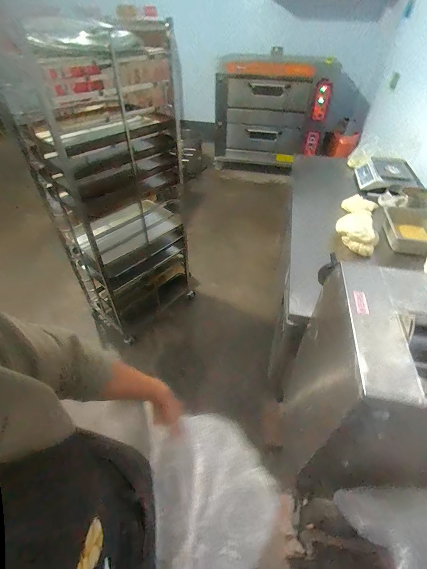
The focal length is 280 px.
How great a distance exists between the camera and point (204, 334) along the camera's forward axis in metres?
1.963

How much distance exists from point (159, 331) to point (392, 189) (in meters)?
1.782

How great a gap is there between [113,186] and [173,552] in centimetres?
146.6

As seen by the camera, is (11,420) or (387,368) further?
(387,368)

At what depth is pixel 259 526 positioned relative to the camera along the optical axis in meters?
0.589

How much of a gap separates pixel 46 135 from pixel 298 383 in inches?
66.86

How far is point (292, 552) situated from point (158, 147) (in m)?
1.886

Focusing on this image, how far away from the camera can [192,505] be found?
0.592 m

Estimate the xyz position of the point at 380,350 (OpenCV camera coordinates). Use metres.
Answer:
(0.310, 0.123, 0.516)

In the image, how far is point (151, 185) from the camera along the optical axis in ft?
5.091

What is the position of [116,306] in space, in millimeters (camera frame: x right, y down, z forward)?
(-712, 166, 2074)

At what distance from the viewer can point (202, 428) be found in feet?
2.353

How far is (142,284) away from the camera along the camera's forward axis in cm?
192.4

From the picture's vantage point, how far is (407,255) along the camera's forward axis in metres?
1.332

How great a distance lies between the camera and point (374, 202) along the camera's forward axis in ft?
5.402

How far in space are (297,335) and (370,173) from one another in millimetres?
1255

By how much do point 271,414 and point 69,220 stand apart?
5.166ft

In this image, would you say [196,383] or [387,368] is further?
[196,383]

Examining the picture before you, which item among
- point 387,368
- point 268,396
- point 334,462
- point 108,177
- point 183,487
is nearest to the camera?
point 387,368

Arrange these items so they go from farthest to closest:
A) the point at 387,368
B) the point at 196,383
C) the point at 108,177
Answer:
1. the point at 196,383
2. the point at 108,177
3. the point at 387,368

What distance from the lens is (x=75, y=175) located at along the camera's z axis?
1347 millimetres

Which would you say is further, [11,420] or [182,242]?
[182,242]

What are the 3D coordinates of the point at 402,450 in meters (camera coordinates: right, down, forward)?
(0.477, 0.421, 0.704)
